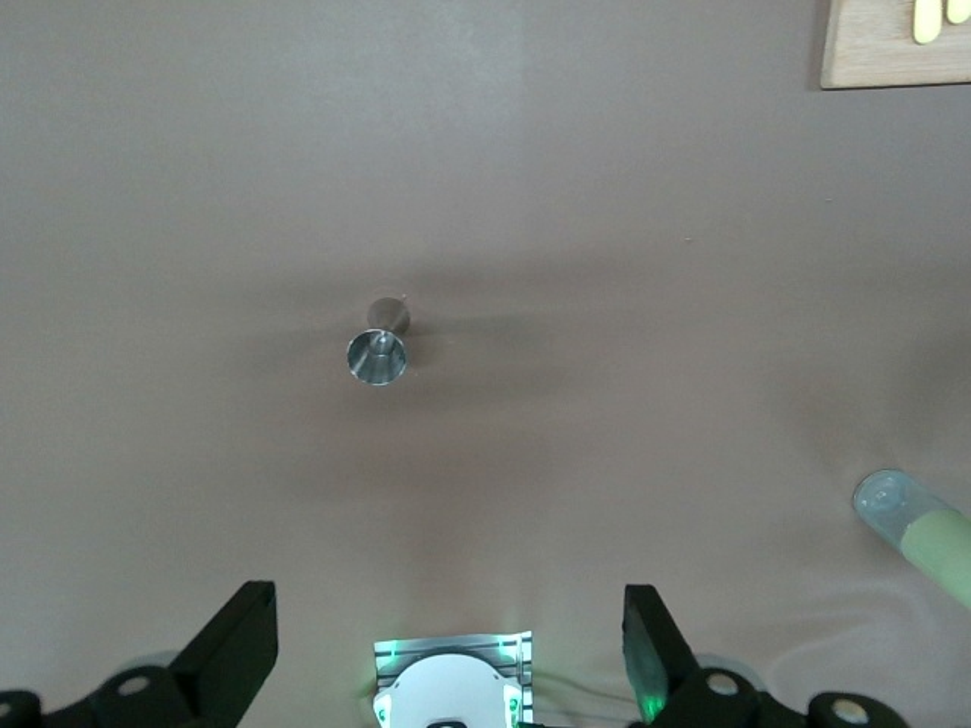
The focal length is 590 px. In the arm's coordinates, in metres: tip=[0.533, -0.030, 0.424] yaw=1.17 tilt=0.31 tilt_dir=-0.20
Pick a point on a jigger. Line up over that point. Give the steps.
Jigger: pixel (377, 354)
Spot straight below the gripper: (449, 264)
Offset right in the picture ~ -0.061 m
Offset up in the picture ~ -0.049 m
Picture right, in the arm's axes = (cos(yaw), sin(yaw)) = (cos(1.17), sin(1.17)) = (0.390, 0.921)
Picture up, in the arm's axes = (-sin(yaw), cos(yaw)) = (-0.921, 0.390)
Move = offset right * picture right + offset up * picture up = -0.061 * (0.390, 0.921) + (-0.049) * (-0.921, 0.390) = (0.021, -0.075) m
Target = tip + move = (0.533, -0.030) + (0.021, -0.075) = (0.554, -0.105) m
Distance to move = sqrt(0.021**2 + (-0.075)**2) = 0.078 m
Lined up to begin with (within 0.02 m)? 0.078 >= 0.02, so no
